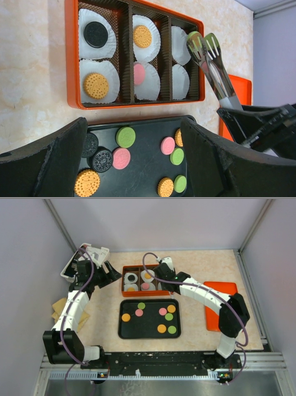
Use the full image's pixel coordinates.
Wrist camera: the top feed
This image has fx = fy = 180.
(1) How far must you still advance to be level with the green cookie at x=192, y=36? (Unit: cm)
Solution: Around 26.3 cm
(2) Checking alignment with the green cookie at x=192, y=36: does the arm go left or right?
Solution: Right
